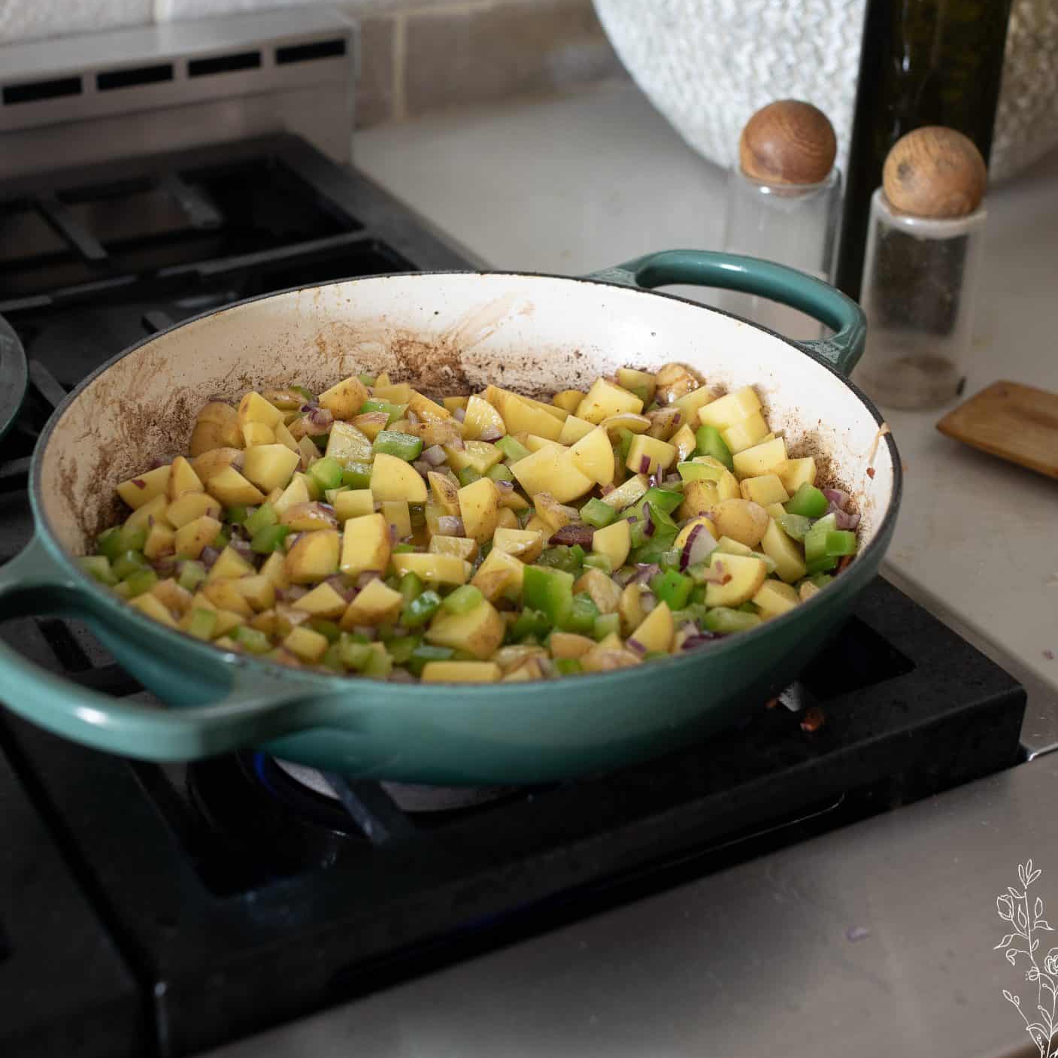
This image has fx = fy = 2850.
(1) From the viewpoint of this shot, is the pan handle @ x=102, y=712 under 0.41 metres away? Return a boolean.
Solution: false
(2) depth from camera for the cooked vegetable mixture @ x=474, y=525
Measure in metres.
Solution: 0.887 metres
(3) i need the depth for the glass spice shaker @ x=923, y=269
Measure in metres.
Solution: 1.117 metres
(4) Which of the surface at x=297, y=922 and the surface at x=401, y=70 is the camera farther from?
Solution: the surface at x=401, y=70
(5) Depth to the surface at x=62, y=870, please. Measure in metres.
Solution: 0.799 metres
